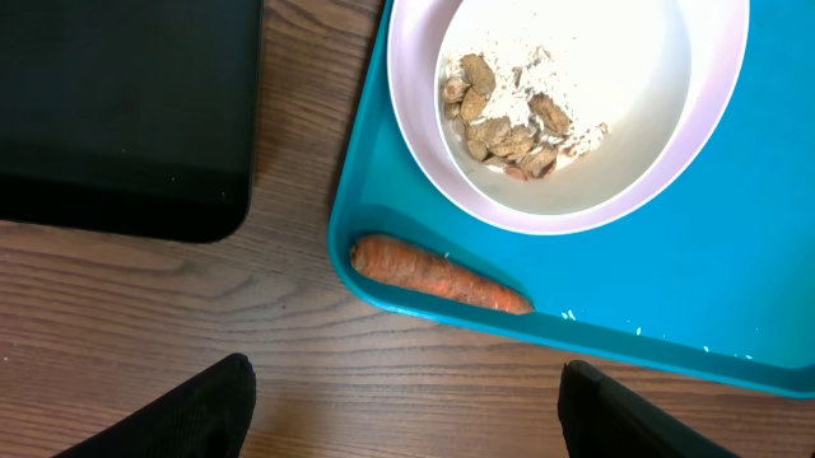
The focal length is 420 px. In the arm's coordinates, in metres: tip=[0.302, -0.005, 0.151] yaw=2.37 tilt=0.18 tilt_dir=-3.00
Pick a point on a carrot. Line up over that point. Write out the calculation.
Carrot: at (395, 262)
Going straight down, the gripper lands at: (378, 204)
Gap right in the picture: about 0.009 m
Gap up in the picture: about -0.026 m
Picture right, in the arm's axes = (cos(yaw), sin(yaw)) = (cos(2.37), sin(2.37)) = (-0.717, 0.697)
Picture up, in the arm's axes = (-sin(yaw), cos(yaw)) = (-0.697, -0.717)
Move = gap right * picture right + gap up * picture up = 0.009 * (-0.717, 0.697) + (-0.026) * (-0.697, -0.717) = (0.012, 0.025) m
Goal = tip + move = (0.302, -0.005) + (0.012, 0.025) = (0.314, 0.020) m
Length of the move = sqrt(0.012^2 + 0.025^2) = 0.028 m
Already lined up (within 0.02 m)? 0.028 >= 0.02, so no
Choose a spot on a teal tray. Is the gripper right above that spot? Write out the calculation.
Teal tray: at (683, 284)
Going straight down, the gripper lands at: (378, 204)
Gap right in the picture: about 0.212 m
Gap up in the picture: about -0.062 m
Picture right, in the arm's axes = (cos(yaw), sin(yaw)) = (cos(2.37), sin(2.37)) = (-0.717, 0.697)
Picture up, in the arm's axes = (-sin(yaw), cos(yaw)) = (-0.697, -0.717)
Move = gap right * picture right + gap up * picture up = 0.212 * (-0.717, 0.697) + (-0.062) * (-0.697, -0.717) = (-0.109, 0.192) m
Goal = tip + move = (0.302, -0.005) + (-0.109, 0.192) = (0.193, 0.187) m
Length of the move = sqrt((-0.109)^2 + 0.192^2) = 0.221 m
Lined up (within 0.02 m)? 0.221 >= 0.02, so no
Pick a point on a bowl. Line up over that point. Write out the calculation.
Bowl: at (683, 68)
Going straight down, the gripper lands at: (378, 204)
Gap right in the picture: about 0.144 m
Gap up in the picture: about 0.076 m
Picture right, in the arm's axes = (cos(yaw), sin(yaw)) = (cos(2.37), sin(2.37)) = (-0.717, 0.697)
Picture up, in the arm's axes = (-sin(yaw), cos(yaw)) = (-0.697, -0.717)
Move = gap right * picture right + gap up * picture up = 0.144 * (-0.717, 0.697) + 0.076 * (-0.697, -0.717) = (-0.156, 0.046) m
Goal = tip + move = (0.302, -0.005) + (-0.156, 0.046) = (0.146, 0.041) m
Length of the move = sqrt((-0.156)^2 + 0.046^2) = 0.163 m
Already lined up (within 0.02 m)? 0.163 >= 0.02, so no
